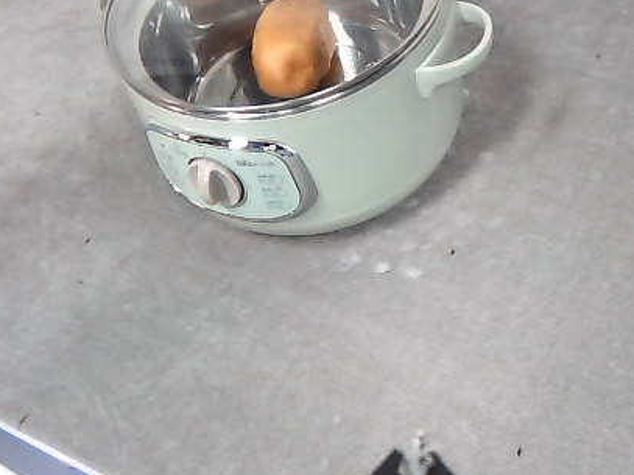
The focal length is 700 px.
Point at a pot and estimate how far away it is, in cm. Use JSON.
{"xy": [296, 106], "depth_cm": 43.0}
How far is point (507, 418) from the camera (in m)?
0.455
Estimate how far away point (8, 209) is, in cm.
59.8
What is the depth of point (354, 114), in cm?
44.5
